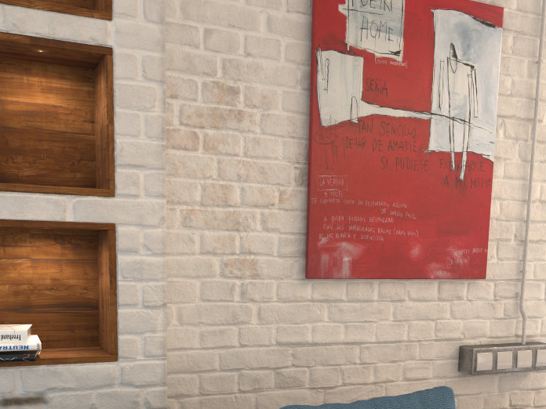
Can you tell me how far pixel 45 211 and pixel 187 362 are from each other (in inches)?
24.9

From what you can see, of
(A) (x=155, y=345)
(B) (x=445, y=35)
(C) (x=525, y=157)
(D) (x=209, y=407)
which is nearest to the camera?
(A) (x=155, y=345)

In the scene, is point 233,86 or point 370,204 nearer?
point 233,86

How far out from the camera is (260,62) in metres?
2.24

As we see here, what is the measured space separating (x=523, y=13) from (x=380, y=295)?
3.81 ft

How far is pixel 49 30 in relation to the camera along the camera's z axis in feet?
5.98

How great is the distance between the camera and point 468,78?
8.28 feet

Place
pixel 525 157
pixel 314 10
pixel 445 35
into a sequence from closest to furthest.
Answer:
pixel 314 10 < pixel 445 35 < pixel 525 157

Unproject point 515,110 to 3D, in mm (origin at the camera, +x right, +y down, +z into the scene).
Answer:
(895, -338, 2648)

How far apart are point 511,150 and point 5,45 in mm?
1757

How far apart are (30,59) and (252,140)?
2.17ft

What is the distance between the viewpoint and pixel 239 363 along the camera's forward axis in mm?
2157

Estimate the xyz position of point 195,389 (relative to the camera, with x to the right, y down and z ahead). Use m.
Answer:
(-0.25, 0.57, 2.09)

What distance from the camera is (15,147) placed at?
1933 mm

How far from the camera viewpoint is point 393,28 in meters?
2.40

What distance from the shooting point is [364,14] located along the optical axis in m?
2.36

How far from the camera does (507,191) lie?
2.63 meters

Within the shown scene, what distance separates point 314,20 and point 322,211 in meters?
0.58

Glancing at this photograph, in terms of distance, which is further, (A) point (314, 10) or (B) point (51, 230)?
(A) point (314, 10)

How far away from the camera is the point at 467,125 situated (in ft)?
8.26

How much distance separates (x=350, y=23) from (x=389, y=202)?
1.88 ft

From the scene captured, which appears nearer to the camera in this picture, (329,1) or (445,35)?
(329,1)

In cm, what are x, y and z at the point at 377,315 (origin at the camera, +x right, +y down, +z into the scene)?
(37, 38, 238)
